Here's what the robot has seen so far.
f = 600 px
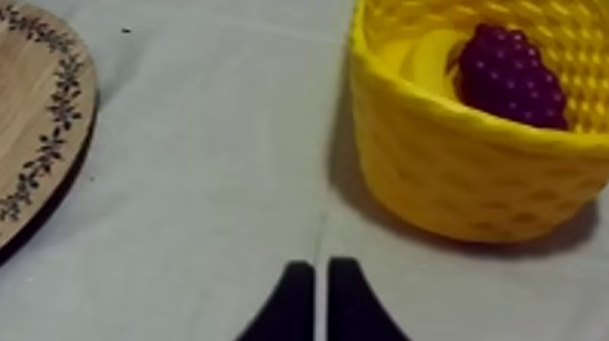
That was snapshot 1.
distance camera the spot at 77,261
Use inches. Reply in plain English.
From where the picture was taken, the spot at 77,261 is about 12.0 inches away.
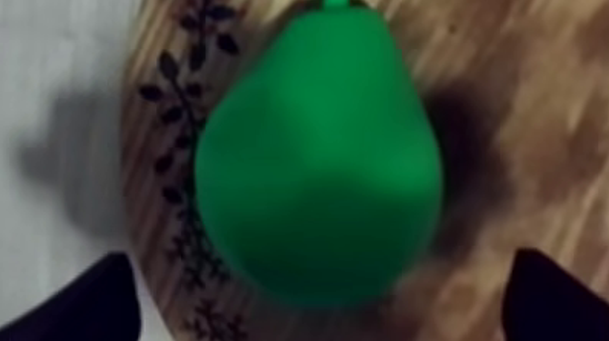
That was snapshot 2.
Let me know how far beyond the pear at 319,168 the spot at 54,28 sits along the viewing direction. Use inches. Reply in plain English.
Along the optical axis, the spot at 54,28 is offset behind the pear at 319,168 by 2.0 inches.
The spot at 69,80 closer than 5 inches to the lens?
No.
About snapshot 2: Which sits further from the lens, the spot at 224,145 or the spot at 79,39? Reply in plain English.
In terms of distance to the camera, between the spot at 79,39 and the spot at 224,145 the larger belongs to the spot at 79,39.
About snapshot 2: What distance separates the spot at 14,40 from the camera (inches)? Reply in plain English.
From the lens, the spot at 14,40 is about 7.3 inches away.
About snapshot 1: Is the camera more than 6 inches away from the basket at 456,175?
Yes.
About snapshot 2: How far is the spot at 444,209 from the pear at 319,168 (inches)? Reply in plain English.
The real-world distance between the spot at 444,209 and the pear at 319,168 is approximately 2.8 inches.
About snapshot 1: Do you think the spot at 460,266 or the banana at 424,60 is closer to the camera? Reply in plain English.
In the depth comparison of the spot at 460,266 and the banana at 424,60, the closer one is the spot at 460,266.
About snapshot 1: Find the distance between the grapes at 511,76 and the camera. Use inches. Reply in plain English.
The depth of the grapes at 511,76 is 15.0 inches.
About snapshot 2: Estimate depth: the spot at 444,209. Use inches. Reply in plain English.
The spot at 444,209 sits 7.4 inches from the camera.
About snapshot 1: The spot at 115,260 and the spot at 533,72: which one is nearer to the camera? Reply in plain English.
Of the spot at 115,260 and the spot at 533,72, the lower depth value goes to the spot at 115,260.
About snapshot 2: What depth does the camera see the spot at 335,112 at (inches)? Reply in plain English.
The camera is separated from the spot at 335,112 by 5.2 inches.
